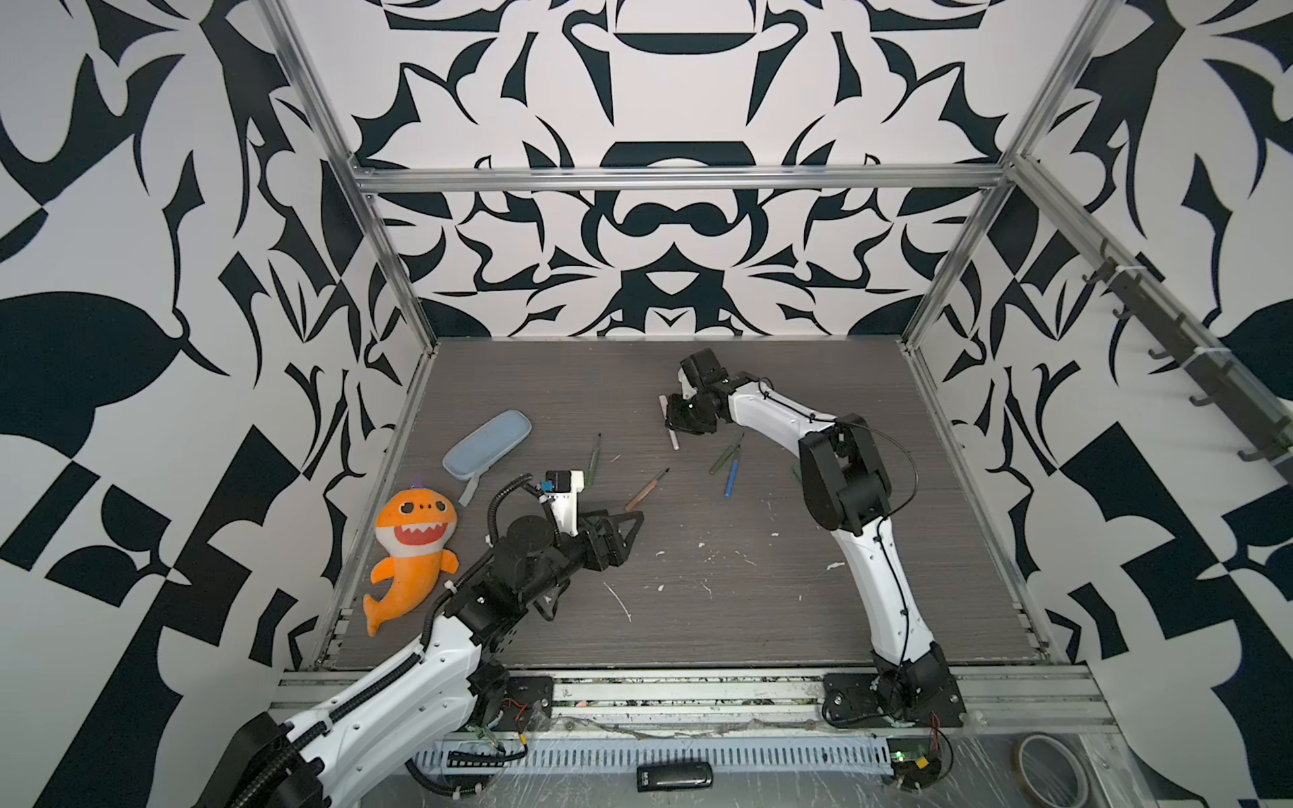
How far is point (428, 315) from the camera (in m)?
1.24
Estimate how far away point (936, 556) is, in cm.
89.9
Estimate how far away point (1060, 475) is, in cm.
84.0
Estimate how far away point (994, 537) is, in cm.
97.6
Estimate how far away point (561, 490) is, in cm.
70.7
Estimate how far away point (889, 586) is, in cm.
64.6
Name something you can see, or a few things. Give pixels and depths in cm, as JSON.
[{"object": "orange brown pen", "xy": [651, 485], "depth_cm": 98.1}]
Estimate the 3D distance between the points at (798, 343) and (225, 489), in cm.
112.1
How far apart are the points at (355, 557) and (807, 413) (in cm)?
84.6
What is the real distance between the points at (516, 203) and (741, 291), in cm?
53.3
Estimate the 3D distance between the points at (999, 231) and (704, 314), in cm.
62.2
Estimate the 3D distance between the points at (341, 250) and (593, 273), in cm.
50.5
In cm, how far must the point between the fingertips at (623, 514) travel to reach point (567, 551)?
12.7
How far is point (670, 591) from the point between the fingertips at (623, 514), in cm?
17.9
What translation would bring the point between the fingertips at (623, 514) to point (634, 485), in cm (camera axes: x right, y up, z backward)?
1.2, 1.2, -19.2
